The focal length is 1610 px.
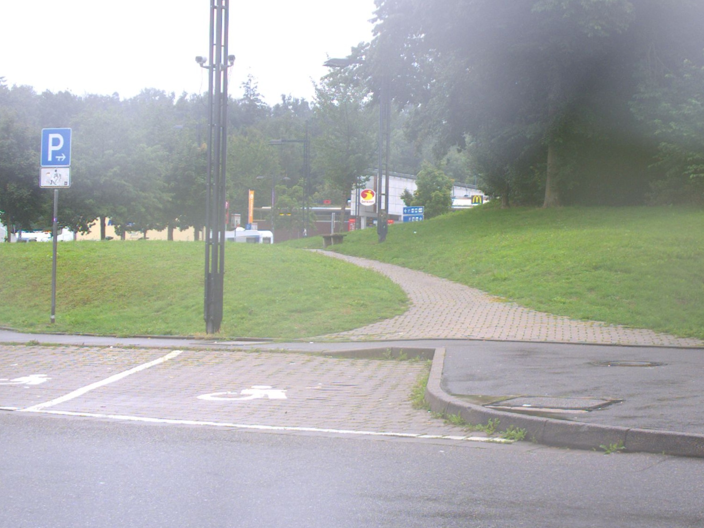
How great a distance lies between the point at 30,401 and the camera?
15621 millimetres

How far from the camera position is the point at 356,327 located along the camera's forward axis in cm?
2327

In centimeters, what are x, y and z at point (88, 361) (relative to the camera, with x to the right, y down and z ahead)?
(-325, 119, 1989)

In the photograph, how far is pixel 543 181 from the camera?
5025 cm

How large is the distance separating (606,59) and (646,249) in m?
20.8

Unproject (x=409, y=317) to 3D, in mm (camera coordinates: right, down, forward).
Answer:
(860, 796, 24154)

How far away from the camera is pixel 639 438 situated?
1120 centimetres

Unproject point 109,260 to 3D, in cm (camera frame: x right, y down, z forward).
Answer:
(-453, -6, 3008)

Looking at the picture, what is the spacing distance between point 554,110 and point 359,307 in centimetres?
2489

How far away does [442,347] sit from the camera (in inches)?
738

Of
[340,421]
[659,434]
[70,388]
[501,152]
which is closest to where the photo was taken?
[659,434]

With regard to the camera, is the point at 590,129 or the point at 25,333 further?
the point at 590,129

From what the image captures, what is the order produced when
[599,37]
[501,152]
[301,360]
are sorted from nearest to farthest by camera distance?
1. [301,360]
2. [599,37]
3. [501,152]

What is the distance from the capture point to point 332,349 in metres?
20.1

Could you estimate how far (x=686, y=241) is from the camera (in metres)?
31.5

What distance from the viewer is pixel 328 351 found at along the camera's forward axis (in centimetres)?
1992

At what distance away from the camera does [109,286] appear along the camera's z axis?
28.4m

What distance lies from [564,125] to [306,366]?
27.6 metres

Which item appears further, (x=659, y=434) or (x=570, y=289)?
(x=570, y=289)

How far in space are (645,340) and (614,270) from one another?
915cm

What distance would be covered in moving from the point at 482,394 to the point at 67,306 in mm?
12028

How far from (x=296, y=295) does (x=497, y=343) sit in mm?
6532

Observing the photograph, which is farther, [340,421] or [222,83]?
[222,83]
